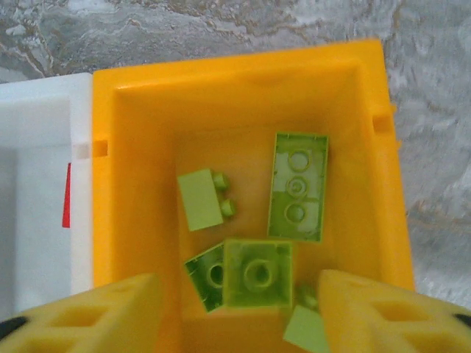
Estimate how far from the lens the orange-yellow bin at x=132, y=88 is.
=> Approximately 120 mm.
in gripper-cam coordinates, is the orange-yellow bin at x=132, y=88 an up move or a down move?
=> Up.
From this vantage point, how far off is the green brick at x=257, y=274?
=> Approximately 150 mm.
How far laterally do the gripper fingers have to travel to be aligned with the orange-yellow bin at x=132, y=88?
=> Left by 44 mm.
Could you work out how far sideways the hand must move to line up with the green brick at x=257, y=274?
=> Right by 10 mm.
